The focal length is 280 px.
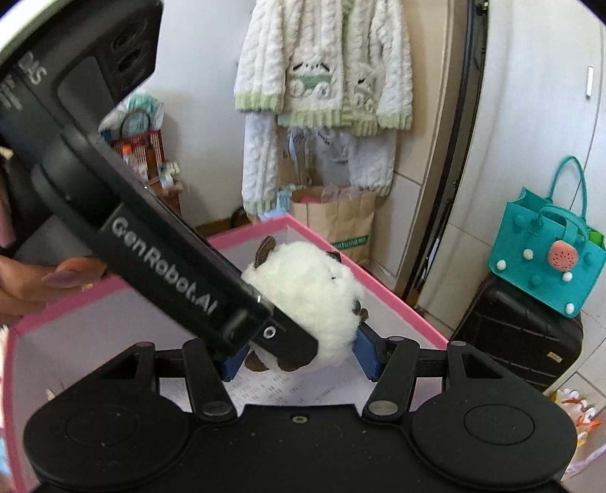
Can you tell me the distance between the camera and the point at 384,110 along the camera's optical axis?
2.531 ft

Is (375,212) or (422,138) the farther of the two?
(375,212)

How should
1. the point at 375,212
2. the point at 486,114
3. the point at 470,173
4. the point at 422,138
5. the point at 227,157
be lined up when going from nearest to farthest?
the point at 486,114
the point at 470,173
the point at 422,138
the point at 375,212
the point at 227,157

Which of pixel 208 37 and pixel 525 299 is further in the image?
pixel 208 37

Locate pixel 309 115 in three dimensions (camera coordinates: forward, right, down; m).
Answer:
(0.704, 0.029, -0.410)

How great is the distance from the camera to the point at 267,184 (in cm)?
85.8

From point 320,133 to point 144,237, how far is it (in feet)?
4.028

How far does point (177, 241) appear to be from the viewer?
0.221 ft

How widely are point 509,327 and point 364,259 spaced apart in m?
0.670

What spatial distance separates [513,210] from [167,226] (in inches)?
26.33

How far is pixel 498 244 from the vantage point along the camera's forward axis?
0.551m

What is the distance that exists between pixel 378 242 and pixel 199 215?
36.20 inches

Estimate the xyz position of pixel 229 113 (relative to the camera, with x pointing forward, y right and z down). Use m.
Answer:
(1.196, -0.335, -0.723)

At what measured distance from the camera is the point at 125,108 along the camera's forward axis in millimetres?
824

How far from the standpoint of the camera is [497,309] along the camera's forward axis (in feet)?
1.826

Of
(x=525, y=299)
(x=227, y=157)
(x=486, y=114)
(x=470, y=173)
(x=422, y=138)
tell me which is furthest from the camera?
(x=227, y=157)

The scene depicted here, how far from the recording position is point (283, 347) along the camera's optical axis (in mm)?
119

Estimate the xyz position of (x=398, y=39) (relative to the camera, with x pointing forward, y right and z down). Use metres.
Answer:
(0.626, 0.308, -0.693)

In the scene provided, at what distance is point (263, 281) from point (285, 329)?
0.096 ft

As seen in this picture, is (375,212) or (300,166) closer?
(375,212)

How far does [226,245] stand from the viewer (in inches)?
9.60

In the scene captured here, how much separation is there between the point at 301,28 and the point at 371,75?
275 millimetres

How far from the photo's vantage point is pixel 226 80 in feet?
3.551
